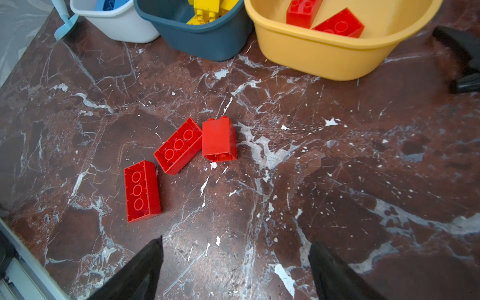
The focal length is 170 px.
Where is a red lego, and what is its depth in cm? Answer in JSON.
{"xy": [182, 145], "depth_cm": 20.3}
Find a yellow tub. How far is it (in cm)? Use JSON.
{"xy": [332, 56], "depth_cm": 15.9}
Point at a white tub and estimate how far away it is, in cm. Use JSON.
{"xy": [120, 23], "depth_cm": 25.6}
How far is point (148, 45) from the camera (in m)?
0.30
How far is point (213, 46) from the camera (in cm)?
21.0
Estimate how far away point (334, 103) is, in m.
0.19
